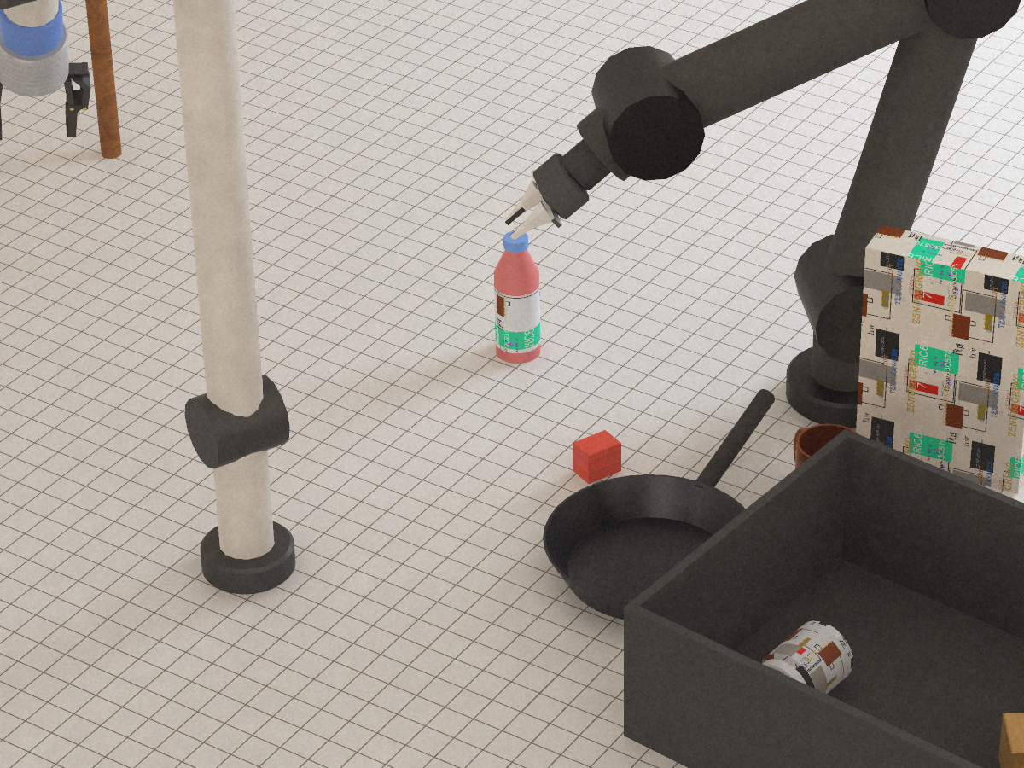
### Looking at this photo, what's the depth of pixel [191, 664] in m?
3.43

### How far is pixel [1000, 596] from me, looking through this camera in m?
3.43

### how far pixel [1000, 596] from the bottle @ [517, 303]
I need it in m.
0.75

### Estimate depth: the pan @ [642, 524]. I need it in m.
3.62

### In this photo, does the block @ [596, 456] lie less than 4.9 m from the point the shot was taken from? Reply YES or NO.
YES.

